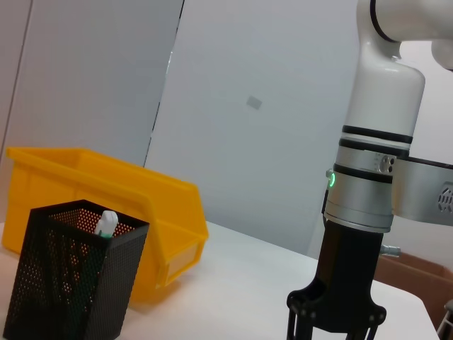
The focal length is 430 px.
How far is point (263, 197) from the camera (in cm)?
95.1
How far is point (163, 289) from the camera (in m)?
0.520
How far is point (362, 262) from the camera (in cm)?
35.4
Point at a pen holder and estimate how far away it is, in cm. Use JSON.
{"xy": [71, 277], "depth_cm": 33.0}
